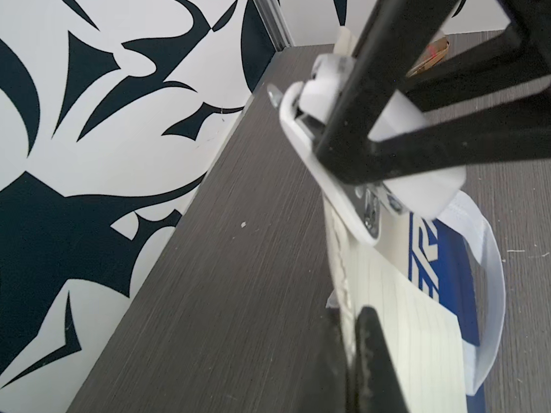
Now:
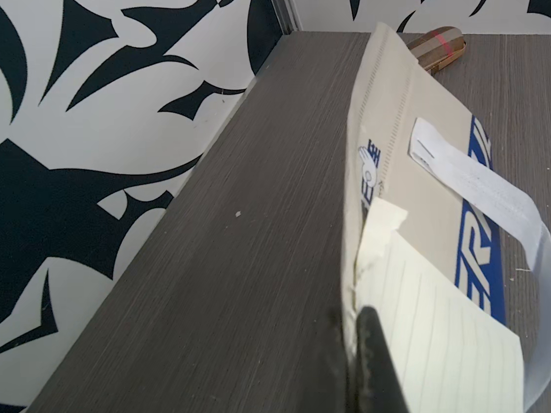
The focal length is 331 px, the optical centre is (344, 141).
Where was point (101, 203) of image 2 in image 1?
[114, 225]
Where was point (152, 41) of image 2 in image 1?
[152, 69]
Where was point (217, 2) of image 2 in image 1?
[211, 27]
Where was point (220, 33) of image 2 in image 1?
[215, 56]
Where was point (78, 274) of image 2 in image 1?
[97, 294]
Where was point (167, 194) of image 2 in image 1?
[176, 213]
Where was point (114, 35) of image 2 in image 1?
[116, 67]
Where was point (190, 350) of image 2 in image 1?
[206, 356]
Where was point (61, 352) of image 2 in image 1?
[86, 368]
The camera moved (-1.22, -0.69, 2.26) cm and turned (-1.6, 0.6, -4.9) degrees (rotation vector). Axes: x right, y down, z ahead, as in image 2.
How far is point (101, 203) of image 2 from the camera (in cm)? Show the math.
Same point in image 1: (114, 225)
Lens distortion: small
Corrected for the turn = (114, 225) rotated by (1.6, -0.6, 4.9) degrees = (104, 196)
Parallax in y = 196 − 203 = -7 px, too small to triangulate
Estimated depth ≈ 38.9 cm
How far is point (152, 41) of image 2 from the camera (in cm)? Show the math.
Same point in image 1: (152, 69)
Lens distortion: small, but non-square pixels can throw off triangulation
Estimated depth ≈ 43.8 cm
